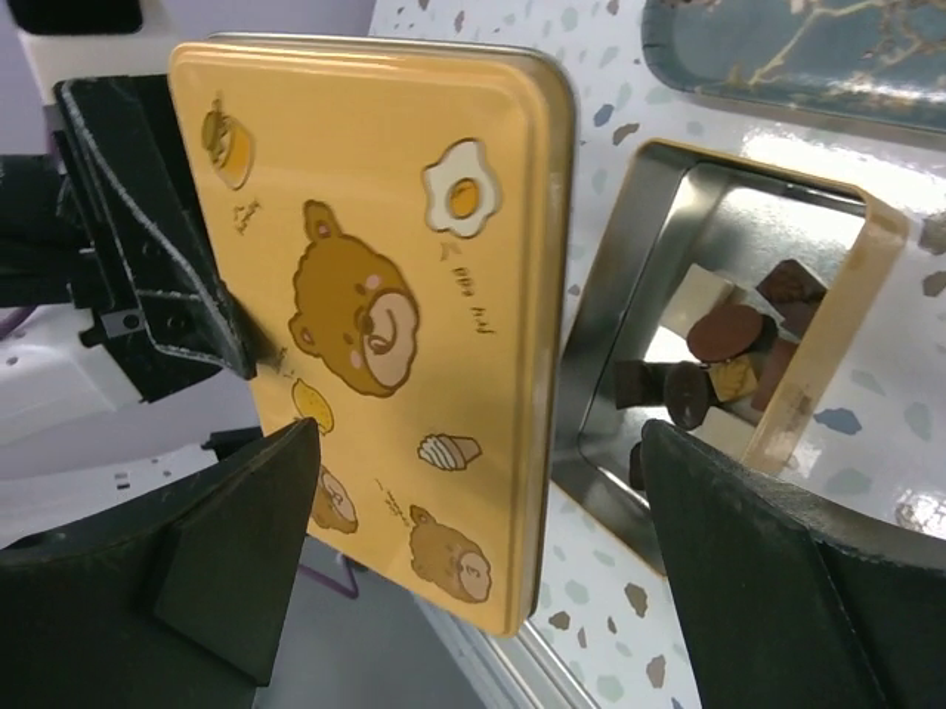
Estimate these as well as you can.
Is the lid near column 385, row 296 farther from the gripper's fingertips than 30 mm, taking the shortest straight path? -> yes
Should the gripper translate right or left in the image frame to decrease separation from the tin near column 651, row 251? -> right
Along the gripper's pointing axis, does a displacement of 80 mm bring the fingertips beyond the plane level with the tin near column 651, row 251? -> no
